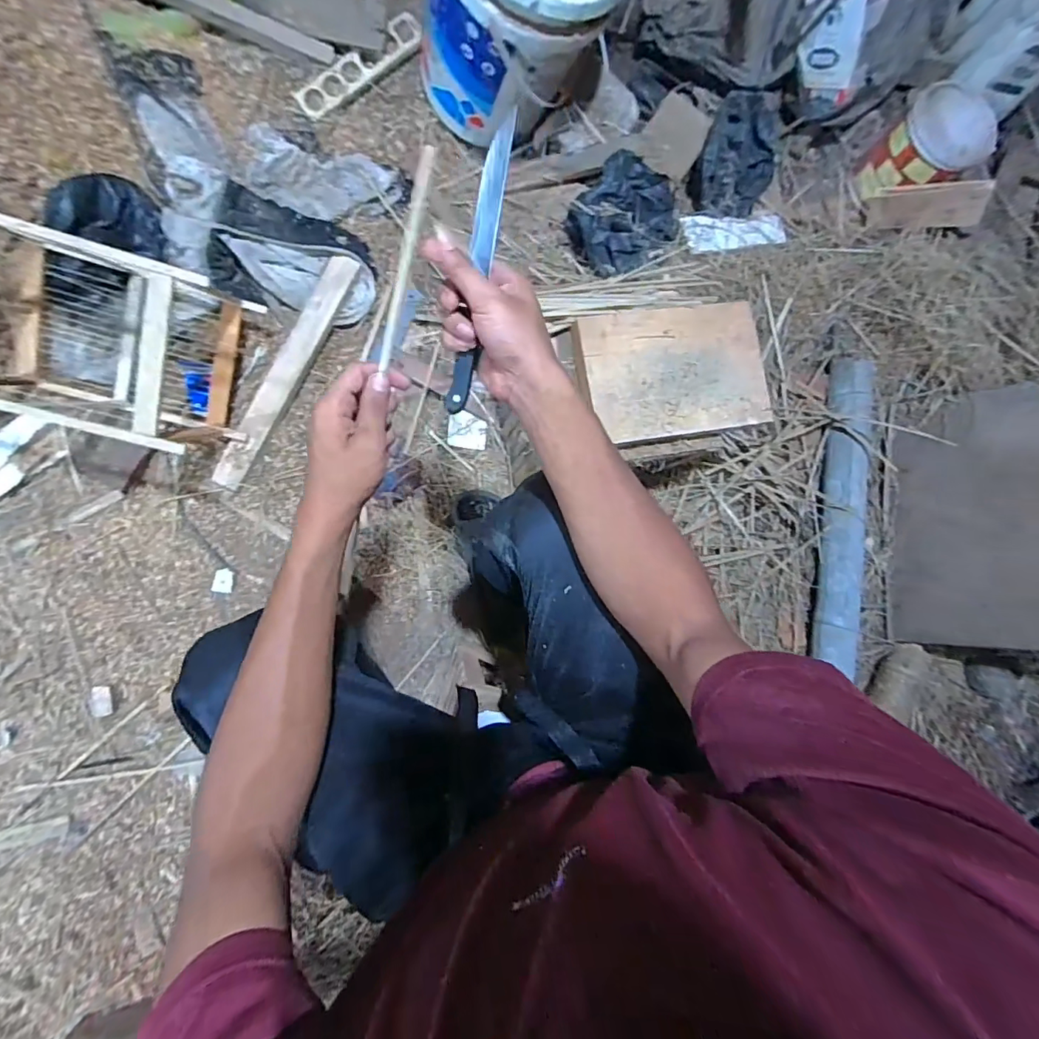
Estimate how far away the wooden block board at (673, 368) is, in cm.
75.8
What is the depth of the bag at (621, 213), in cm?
103.0
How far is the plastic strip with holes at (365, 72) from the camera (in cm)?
97.7
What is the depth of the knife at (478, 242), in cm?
40.3
